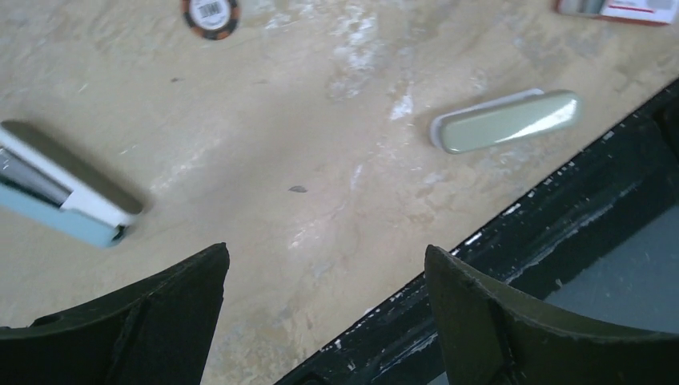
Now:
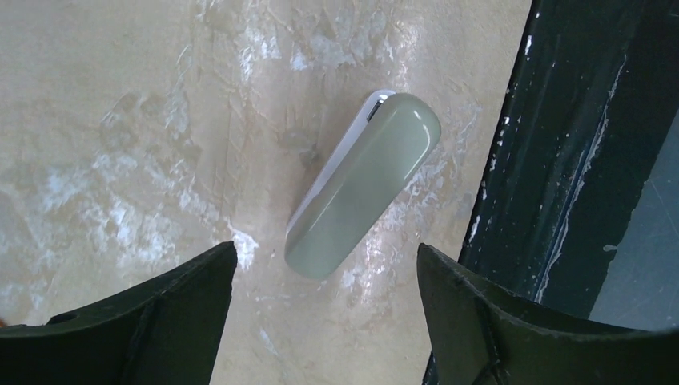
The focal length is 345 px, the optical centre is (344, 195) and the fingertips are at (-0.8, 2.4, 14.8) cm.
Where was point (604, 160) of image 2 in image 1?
[596, 226]
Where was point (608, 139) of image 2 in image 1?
[603, 218]
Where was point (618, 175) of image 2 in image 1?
[593, 242]
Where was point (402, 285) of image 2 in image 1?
[451, 210]
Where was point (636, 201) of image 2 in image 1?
[589, 266]
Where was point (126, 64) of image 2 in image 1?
out of view
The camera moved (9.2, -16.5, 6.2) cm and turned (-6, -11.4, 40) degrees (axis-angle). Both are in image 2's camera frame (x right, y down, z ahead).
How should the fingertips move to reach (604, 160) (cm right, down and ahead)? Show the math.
Same point in image 1: (596, 226)
Lens distortion: small
Corrected for the turn = (596, 226) rotated by (6, 11.4, -40) degrees = (660, -37)
Shift in y = -37 - 160 = -197 px
Pixels from centre = -37 - 195 = -232 px
Depth = (focal length × move down - pixels from centre × move ahead) / shift = (345 × (-16.5) - (-232) × 6.2) / (-197) = (-5692.5 - (-1438.4)) / (-197) = -4254.1 / (-197) = 21.6 cm
Right of the camera ≈ 16.5 cm
Down from the camera ≈ -2.2 cm
From the fingertips = (right, down, depth) - fingertips = (16.5, -2.2, 21.6) - (-0.8, 2.4, 14.8) = (17.3, -4.6, 6.8) cm
Between the fingers? no
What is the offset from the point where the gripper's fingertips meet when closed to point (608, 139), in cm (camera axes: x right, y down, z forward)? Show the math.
Same point in image 1: (603, 218)
Lens distortion: small
Corrected for the turn = (603, 218) rotated by (6, 11.4, -40) degrees = (662, -51)
Shift in y = -51 - 139 = -190 px
Pixels from centre = -51 - 195 = -246 px
Depth = (focal length × move down - pixels from centre × move ahead) / shift = (345 × (-16.5) - (-246) × 6.2) / (-190) = (-5692.5 - (-1525.2)) / (-190) = -4167.3 / (-190) = 21.9 cm
Right of the camera = (x - centre x) × depth / focal length = (608 - 344) × 21.9 / 345 = 16.8 cm
Down from the camera = (y - centre y) × depth / focal length = (139 - 195) × 21.9 / 345 = -3.6 cm
From the fingertips = (right, down, depth) - fingertips = (16.8, -3.6, 21.9) - (-0.8, 2.4, 14.8) = (17.6, -6.0, 7.1) cm
Between the fingers? no
